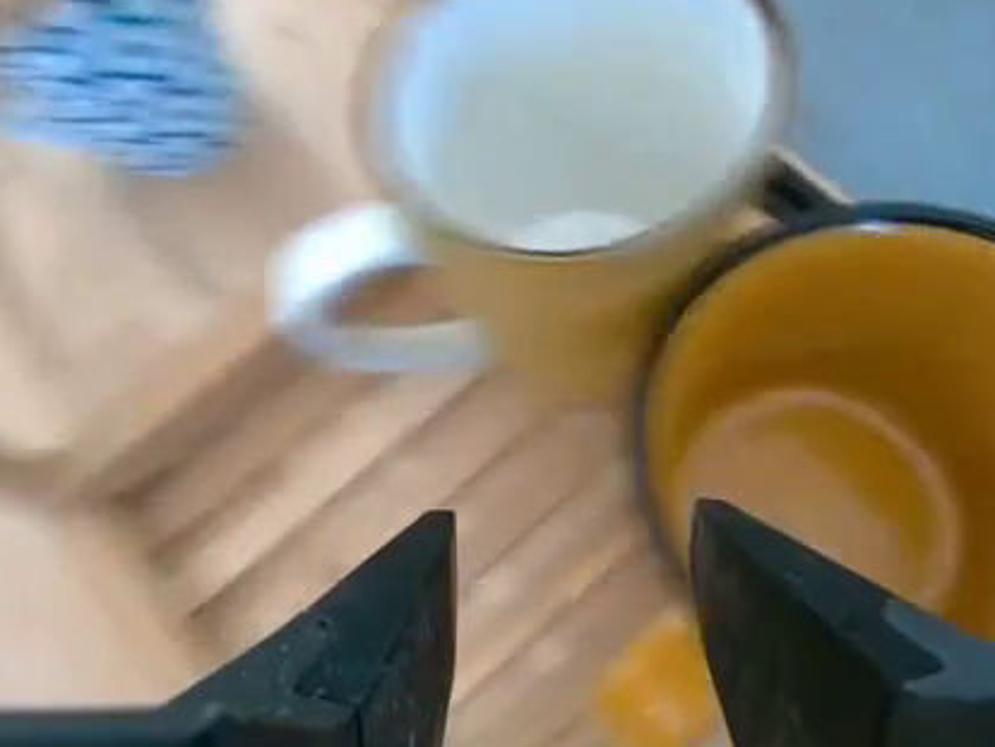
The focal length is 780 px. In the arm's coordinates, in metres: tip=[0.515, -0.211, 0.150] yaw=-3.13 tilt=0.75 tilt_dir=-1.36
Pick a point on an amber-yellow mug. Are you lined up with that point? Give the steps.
Amber-yellow mug: pixel (928, 445)
Going straight down, the gripper lands at: (614, 649)
Error right in the image ≈ 0.091 m
Error up in the image ≈ 0.050 m
Image right, in the arm's axes = (cos(yaw), sin(yaw)) = (cos(-3.13), sin(-3.13)) = (-1.000, -0.012)
Image up, in the arm's axes = (-sin(yaw), cos(yaw)) = (0.012, -1.000)
Move = error right × image right + error up × image up = 0.091 × (-1.000, -0.012) + 0.050 × (0.012, -1.000) = (-0.090, -0.051) m
Goal = tip + move = (0.515, -0.211) + (-0.090, -0.051) = (0.425, -0.262) m
Distance to move = √((-0.090)² + (-0.051)²) = 0.103 m
Lined up (within 0.02 m)? 0.103 ≥ 0.02, so no
